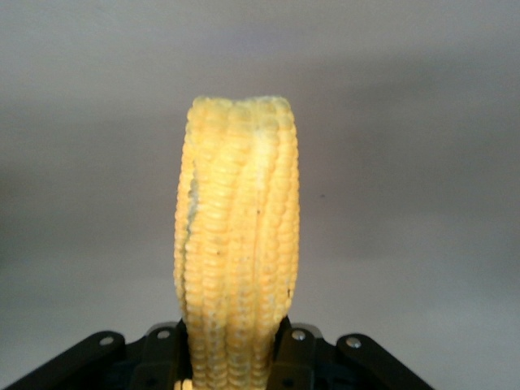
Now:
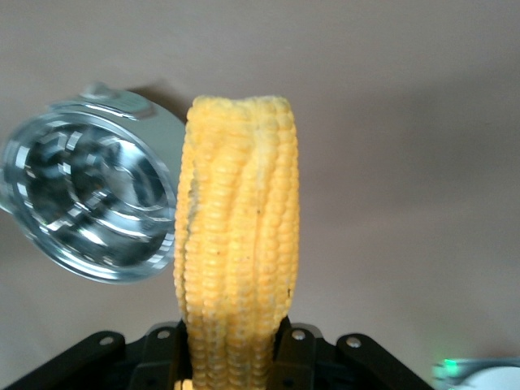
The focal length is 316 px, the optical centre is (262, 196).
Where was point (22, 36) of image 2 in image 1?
out of view
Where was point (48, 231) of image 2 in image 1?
out of view
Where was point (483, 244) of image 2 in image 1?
hidden
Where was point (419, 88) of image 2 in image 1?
hidden
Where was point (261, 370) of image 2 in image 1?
moved
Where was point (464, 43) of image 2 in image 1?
[280, 81]
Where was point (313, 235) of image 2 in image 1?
[93, 320]
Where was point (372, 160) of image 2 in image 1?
[160, 234]
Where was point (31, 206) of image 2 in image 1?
out of view
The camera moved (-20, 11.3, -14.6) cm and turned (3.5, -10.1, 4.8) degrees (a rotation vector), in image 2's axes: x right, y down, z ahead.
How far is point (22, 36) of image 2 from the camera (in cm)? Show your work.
Same point in image 1: out of view, so can't triangulate
Depth by eye ≈ 45.3 cm
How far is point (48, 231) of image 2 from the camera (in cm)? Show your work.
Same point in image 1: out of view, so can't triangulate
Depth by eye ≈ 43.9 cm
